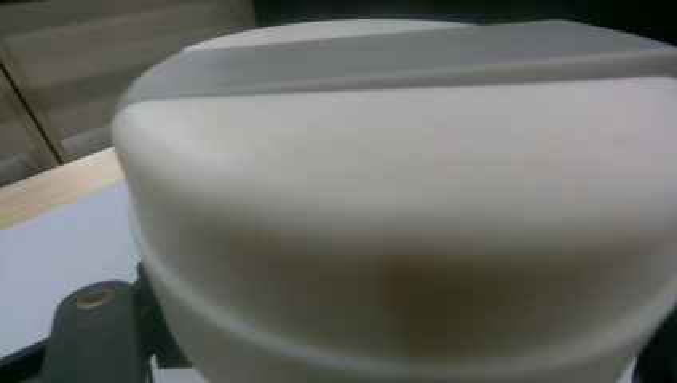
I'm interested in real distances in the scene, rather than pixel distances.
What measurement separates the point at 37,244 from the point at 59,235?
1.2cm

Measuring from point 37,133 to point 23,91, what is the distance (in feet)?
0.433

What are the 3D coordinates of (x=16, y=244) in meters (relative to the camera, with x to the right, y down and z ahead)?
(-0.201, 0.033, 0.215)

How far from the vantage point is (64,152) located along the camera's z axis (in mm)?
1195

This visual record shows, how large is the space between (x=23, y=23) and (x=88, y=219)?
1.186m

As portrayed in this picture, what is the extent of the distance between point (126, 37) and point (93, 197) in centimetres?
122.4

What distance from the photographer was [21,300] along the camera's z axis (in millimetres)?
184

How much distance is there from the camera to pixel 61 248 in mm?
214

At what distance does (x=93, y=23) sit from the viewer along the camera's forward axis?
1.119m

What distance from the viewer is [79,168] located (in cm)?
32.3

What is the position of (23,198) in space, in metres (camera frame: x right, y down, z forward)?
(-0.264, 0.006, 0.288)

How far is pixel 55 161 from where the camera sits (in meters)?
1.182

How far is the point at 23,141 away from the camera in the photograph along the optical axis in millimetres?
1098

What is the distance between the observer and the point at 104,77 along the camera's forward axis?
119.5 cm

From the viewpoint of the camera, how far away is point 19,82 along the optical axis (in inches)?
40.92

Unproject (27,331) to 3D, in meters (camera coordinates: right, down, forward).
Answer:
(-0.154, 0.069, 0.170)
